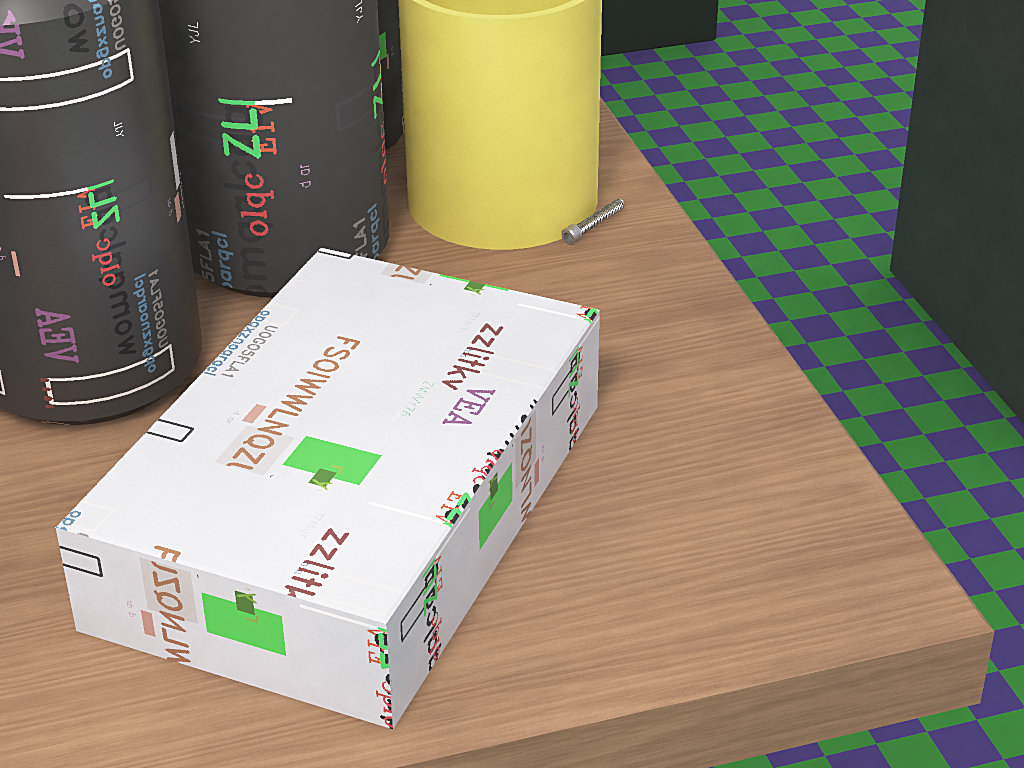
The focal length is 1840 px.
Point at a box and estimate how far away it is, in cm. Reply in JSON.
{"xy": [336, 483], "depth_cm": 46.0}
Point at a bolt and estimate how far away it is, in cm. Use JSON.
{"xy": [590, 222], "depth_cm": 62.4}
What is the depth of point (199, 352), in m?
0.558
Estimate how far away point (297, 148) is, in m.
0.558
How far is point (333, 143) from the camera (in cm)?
56.4
